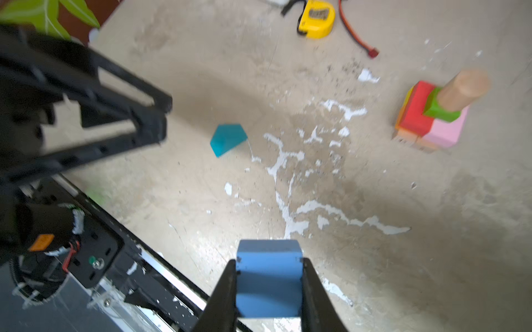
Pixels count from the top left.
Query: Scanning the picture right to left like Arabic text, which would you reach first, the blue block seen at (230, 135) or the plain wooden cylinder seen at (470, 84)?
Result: the plain wooden cylinder
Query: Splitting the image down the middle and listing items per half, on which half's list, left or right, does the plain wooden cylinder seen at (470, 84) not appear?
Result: left
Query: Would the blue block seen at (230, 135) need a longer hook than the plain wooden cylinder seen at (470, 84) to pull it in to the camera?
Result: yes
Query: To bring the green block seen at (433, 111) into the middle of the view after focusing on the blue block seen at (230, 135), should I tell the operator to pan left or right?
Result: right
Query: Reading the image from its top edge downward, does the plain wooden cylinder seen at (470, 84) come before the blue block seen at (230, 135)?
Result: yes
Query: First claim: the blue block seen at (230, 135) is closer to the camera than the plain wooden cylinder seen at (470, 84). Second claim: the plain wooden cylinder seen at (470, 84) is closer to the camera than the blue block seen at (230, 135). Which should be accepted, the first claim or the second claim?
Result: the second claim
